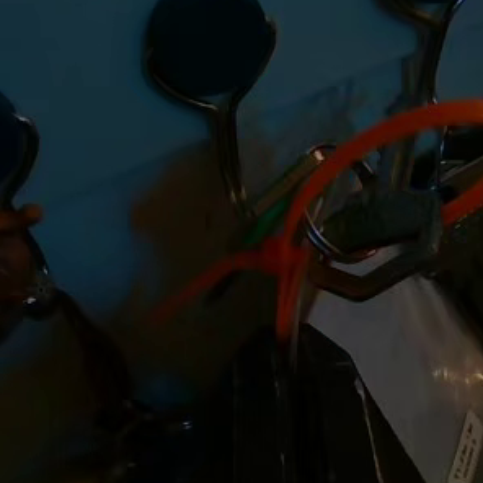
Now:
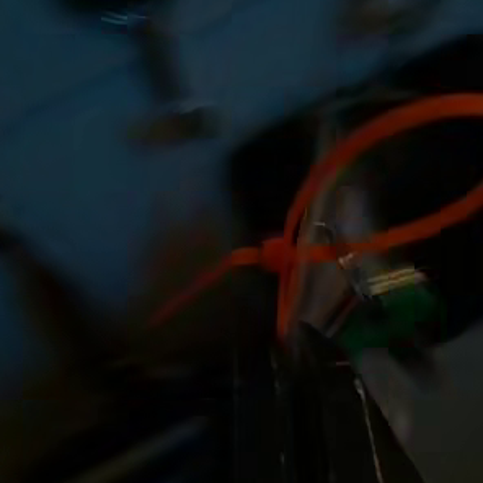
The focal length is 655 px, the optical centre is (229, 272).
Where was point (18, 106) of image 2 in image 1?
[90, 181]
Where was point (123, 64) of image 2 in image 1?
[194, 145]
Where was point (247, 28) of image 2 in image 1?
[314, 116]
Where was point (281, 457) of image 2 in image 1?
on the gripper
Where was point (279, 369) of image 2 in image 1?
on the gripper
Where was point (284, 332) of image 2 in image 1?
on the gripper
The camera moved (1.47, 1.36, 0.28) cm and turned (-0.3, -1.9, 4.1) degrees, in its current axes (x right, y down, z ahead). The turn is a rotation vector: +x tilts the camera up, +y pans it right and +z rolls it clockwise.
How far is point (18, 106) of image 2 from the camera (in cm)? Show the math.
Same point in image 1: (90, 181)
Lens distortion: small
Without the rotation = (90, 181) rotated by (0.3, 1.9, -4.1) degrees = (106, 187)
Disparity in x = 106 - 18 = 88 px
Pixels from centre = 106 - 229 = -123 px
Depth = (focal length * move right - pixels from centre * move ahead) / disparity = (655 * 1.47 - (-123) * 0.28) / 88 = (962.85 - (-34.44)) / 88 = 997.29 / 88 = 11.3 cm
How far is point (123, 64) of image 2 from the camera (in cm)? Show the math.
Same point in image 1: (194, 145)
Lens distortion: small
Without the rotation = (194, 145) rotated by (0.3, 1.9, -4.1) degrees = (207, 144)
Disparity in x = 207 - 123 = 84 px
Pixels from centre = 207 - 229 = -22 px
Depth = (focal length * move right - pixels from centre * move ahead) / disparity = (655 * 1.47 - (-22) * 0.28) / 84 = (962.85 - (-6.16)) / 84 = 969.01 / 84 = 11.5 cm
